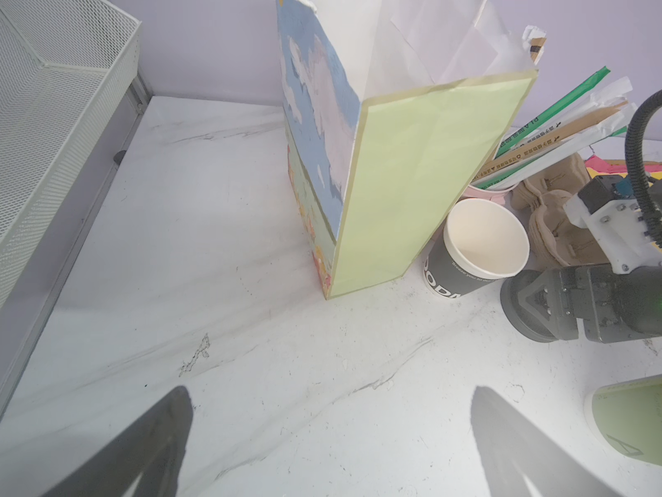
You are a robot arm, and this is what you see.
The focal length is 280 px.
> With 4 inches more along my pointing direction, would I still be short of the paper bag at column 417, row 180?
yes
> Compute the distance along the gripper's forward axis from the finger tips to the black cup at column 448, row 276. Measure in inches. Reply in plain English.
Looks like 8.3 inches.
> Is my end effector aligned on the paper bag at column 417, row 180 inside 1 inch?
no
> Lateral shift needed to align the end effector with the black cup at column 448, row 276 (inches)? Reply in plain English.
Roughly 5.3 inches to the right for the black cup at column 448, row 276.
